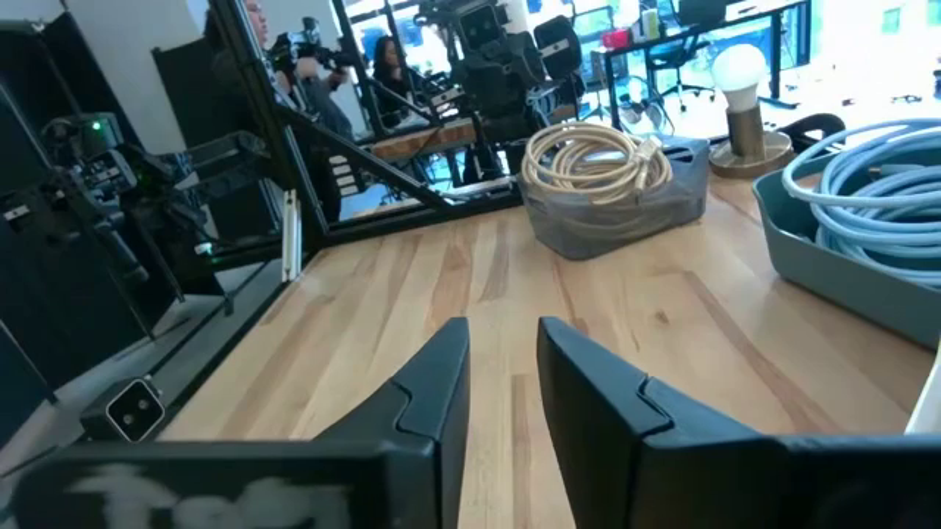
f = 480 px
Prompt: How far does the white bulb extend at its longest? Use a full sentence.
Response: The true length of the white bulb, not its pixel size, is 0.076 metres.

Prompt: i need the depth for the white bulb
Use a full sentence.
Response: The image puts the white bulb at a depth of 0.579 metres.

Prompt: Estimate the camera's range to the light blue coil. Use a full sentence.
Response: Seen from the camera, the light blue coil lies at a depth of 0.333 metres.

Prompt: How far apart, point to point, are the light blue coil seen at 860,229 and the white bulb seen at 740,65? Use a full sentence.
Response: Going straight from the light blue coil seen at 860,229 to the white bulb seen at 740,65 covers 0.333 metres.

